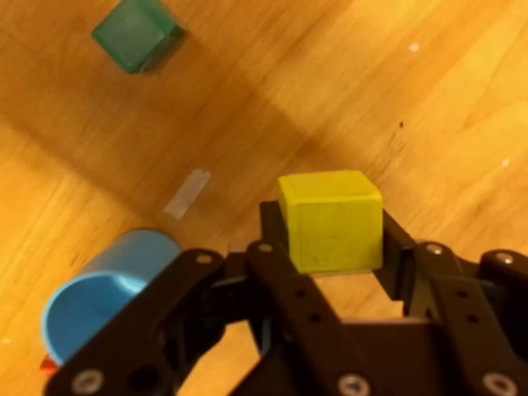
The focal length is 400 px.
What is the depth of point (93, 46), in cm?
23.8
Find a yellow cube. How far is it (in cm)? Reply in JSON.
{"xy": [334, 235], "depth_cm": 14.6}
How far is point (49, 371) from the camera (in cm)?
29.4
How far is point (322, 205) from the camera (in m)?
0.144
